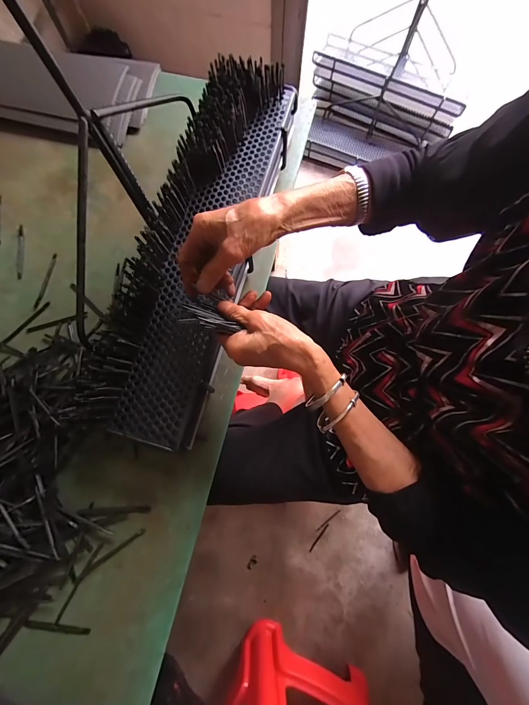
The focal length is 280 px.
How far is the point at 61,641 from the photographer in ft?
1.218

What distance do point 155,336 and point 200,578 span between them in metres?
0.891

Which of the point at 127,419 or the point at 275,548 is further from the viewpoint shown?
the point at 275,548

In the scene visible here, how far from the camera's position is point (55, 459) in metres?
0.416

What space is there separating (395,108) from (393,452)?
142.5 centimetres

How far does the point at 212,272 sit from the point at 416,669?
51.74 inches

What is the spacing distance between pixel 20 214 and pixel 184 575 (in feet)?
2.237

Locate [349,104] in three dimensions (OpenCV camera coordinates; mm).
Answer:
(361, -1053, 1190)

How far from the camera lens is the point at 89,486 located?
415 millimetres

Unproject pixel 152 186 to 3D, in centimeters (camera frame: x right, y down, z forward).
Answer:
(-21.5, -31.8, 53.7)

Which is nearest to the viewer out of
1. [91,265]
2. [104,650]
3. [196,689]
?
[104,650]

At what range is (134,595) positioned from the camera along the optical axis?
0.386 m

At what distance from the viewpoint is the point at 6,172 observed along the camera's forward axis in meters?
0.540

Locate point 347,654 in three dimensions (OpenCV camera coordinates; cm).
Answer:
(26.1, 94.4, 87.5)

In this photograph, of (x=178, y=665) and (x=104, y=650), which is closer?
(x=104, y=650)

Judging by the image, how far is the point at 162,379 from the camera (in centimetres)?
37.6

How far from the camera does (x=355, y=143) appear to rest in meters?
1.238

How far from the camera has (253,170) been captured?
17.12 inches

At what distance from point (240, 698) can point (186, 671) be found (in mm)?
201

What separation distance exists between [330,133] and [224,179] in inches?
43.74

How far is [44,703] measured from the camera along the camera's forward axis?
1.140 feet

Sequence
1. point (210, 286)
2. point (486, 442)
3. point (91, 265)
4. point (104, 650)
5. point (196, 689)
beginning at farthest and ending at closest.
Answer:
point (196, 689)
point (91, 265)
point (104, 650)
point (210, 286)
point (486, 442)
